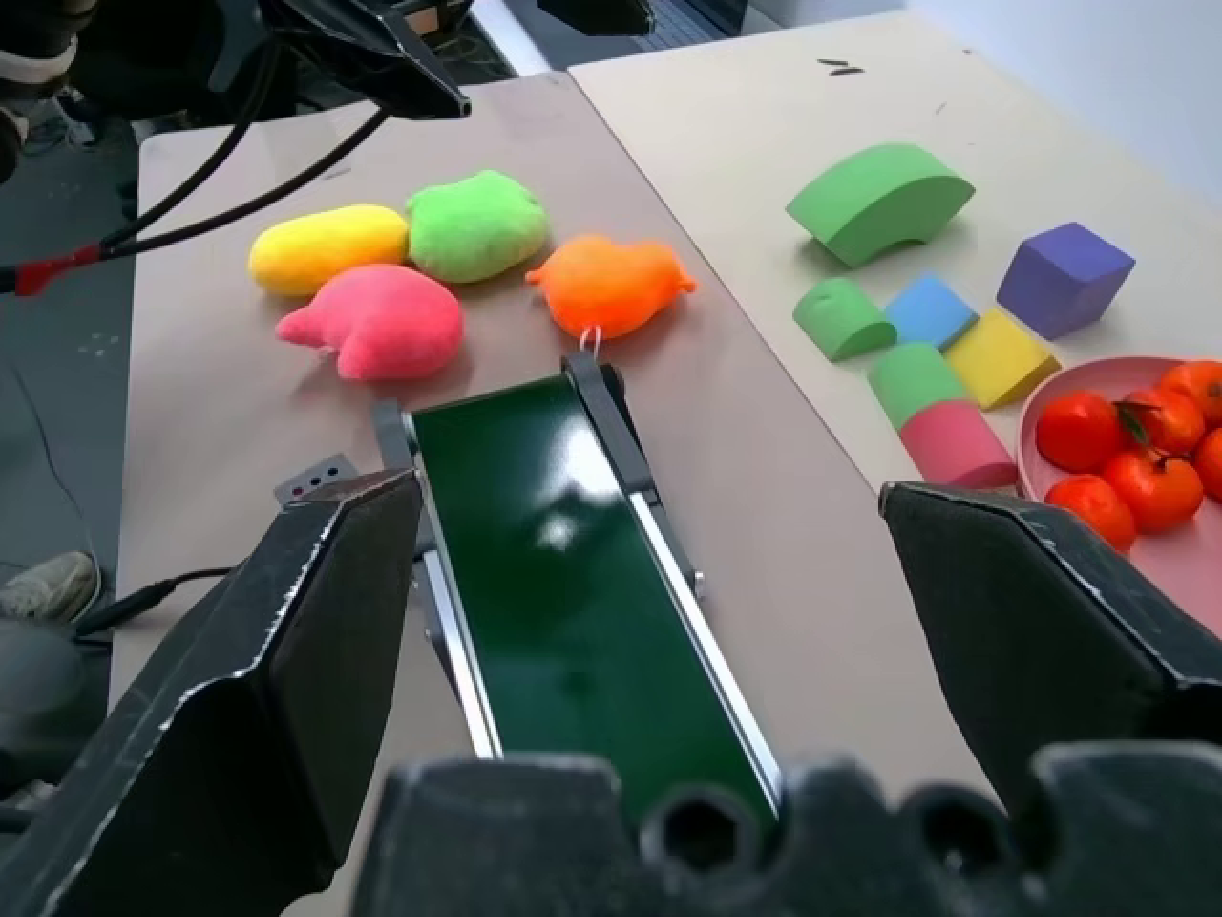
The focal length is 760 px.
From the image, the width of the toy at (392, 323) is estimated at 10.6 centimetres.
